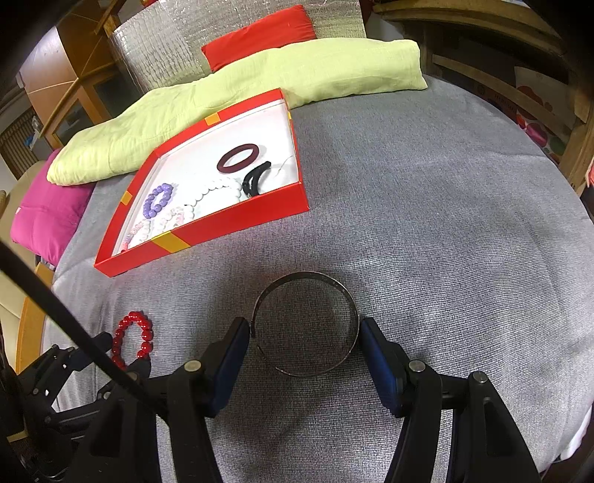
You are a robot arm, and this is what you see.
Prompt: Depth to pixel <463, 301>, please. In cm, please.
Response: 11.2cm

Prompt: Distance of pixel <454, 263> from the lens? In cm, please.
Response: 12.6cm

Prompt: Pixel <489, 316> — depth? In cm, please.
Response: 10.1cm

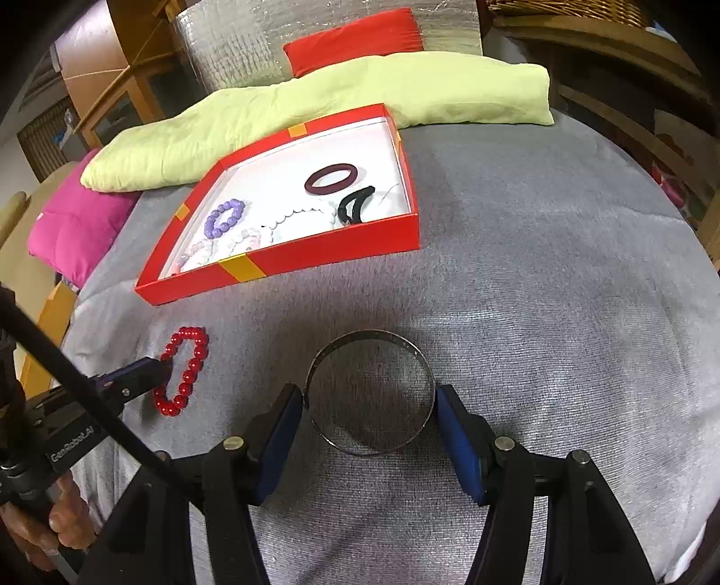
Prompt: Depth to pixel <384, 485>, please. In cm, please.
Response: 10.8cm

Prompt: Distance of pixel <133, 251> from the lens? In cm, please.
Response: 31.8cm

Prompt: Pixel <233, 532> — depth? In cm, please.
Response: 4.1cm

